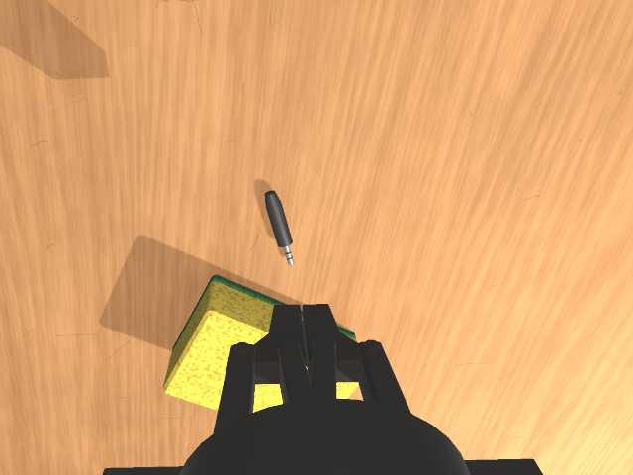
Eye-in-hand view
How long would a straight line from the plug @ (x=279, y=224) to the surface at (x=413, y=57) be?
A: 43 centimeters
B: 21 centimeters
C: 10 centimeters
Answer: C
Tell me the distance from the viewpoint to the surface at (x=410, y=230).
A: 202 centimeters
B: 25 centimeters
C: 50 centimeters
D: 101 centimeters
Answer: B
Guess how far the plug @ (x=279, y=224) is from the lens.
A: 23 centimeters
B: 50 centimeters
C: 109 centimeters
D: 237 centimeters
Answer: A
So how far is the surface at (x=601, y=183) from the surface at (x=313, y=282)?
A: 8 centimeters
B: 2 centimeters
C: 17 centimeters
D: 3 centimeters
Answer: C
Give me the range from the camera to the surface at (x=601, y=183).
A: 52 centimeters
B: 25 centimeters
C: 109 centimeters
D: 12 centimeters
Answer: B
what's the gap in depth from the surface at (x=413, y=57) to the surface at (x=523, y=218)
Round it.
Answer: 5 centimeters
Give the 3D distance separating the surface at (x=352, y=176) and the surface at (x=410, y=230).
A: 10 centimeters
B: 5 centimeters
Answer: B
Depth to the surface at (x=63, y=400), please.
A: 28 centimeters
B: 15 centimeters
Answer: A
